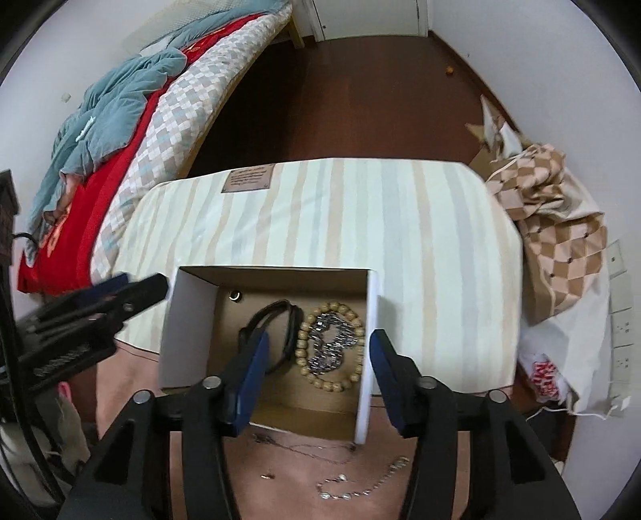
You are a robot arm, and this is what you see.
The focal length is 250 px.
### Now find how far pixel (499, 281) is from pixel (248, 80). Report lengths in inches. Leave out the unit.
73.7

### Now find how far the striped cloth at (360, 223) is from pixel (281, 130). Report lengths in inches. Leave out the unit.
38.8

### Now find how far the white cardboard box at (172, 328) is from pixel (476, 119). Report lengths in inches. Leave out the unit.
51.4

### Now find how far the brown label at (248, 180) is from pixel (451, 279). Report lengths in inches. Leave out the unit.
10.9

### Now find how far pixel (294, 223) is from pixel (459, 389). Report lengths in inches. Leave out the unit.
9.6

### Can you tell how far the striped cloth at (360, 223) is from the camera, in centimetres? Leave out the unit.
25.5

